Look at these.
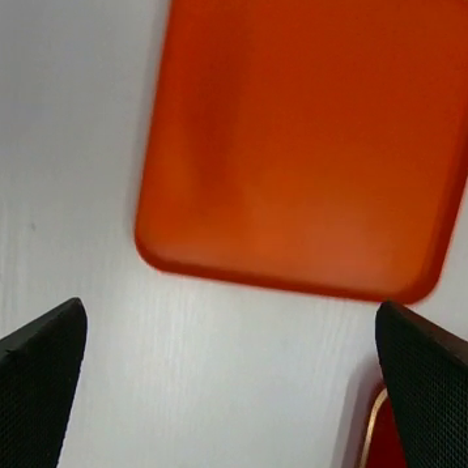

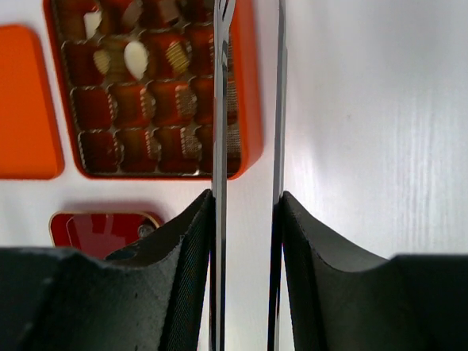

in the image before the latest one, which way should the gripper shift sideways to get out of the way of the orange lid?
left
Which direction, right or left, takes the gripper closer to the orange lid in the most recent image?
left
